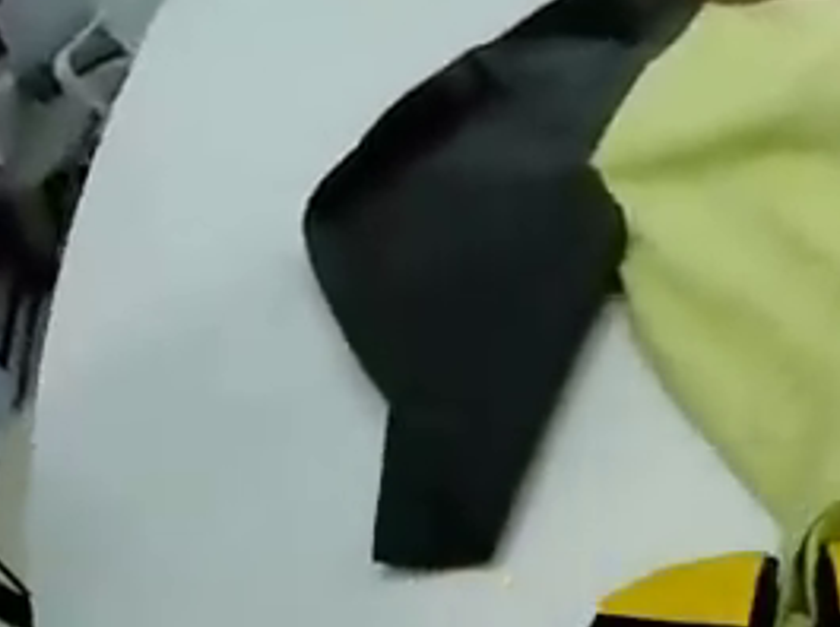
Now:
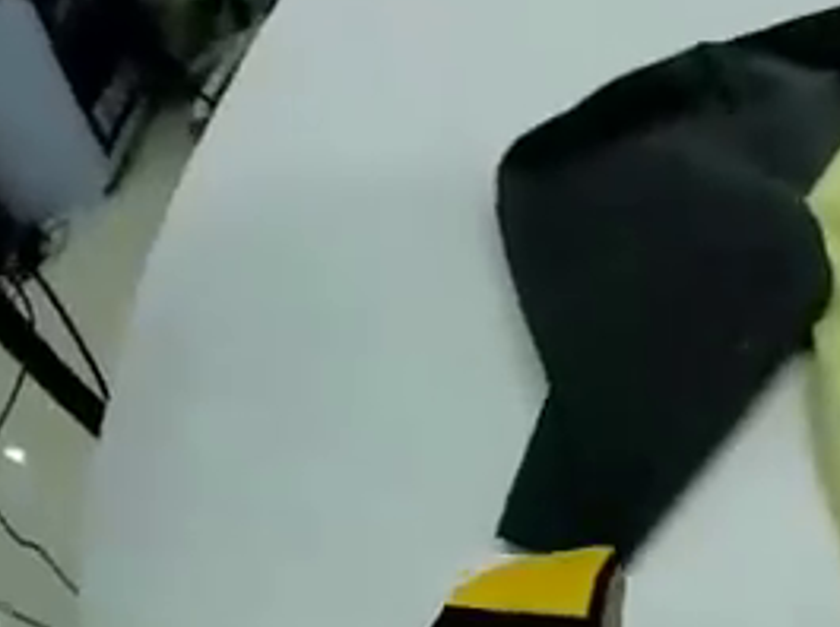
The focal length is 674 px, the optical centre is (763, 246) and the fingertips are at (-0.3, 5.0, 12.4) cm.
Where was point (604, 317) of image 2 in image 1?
[421, 329]
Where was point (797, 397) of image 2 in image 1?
[623, 337]
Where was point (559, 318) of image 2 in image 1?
[384, 343]
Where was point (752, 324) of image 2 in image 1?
[560, 287]
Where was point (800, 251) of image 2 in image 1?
[591, 208]
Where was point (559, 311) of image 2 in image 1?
[383, 337]
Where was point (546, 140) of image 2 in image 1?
[340, 183]
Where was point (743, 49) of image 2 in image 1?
[511, 43]
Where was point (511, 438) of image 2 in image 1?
[367, 469]
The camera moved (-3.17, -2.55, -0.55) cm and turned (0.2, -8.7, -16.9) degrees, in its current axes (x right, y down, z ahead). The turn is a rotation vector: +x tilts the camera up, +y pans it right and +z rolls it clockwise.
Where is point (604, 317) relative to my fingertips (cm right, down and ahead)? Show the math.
Same point in image 1: (421, 329)
Lens distortion: too large to triangulate
Depth: about 22.3 cm
Right of the camera = (x - centre x) * depth / focal length = (604 - 763) * 22.3 / 674 = -5.3 cm
Down from the camera = (y - centre y) * depth / focal length = (317 - 246) * 22.3 / 674 = 2.3 cm
Offset = (right, down, depth) - fingertips = (-5.3, 2.3, 22.3) - (-0.3, 5.0, 12.4) = (-5.0, -2.7, 9.9) cm
Between the fingers? no
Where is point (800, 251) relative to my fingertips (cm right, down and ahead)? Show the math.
Same point in image 1: (591, 208)
Lens distortion: small
With the camera's turn undone = (591, 208) rotated by (-0.2, 8.7, 16.9) degrees = (713, 179)
Parallax in x = 713 - 800 = -87 px
Pixels from centre = 713 - 763 = -50 px
Depth = (focal length * move right - pixels from centre * move ahead) / parallax = (674 * (-3.17) - (-50) * (-0.55)) / (-87) = (-2136.58 - 27.5) / (-87) = -2164.08 / (-87) = 24.9 cm
Right of the camera = (x - centre x) * depth / focal length = (800 - 763) * 24.9 / 674 = 1.4 cm
Down from the camera = (y - centre y) * depth / focal length = (251 - 246) * 24.9 / 674 = 0.2 cm
Offset = (right, down, depth) - fingertips = (1.4, 0.2, 24.9) - (-0.3, 5.0, 12.4) = (1.7, -4.8, 12.5) cm
Between the fingers? no
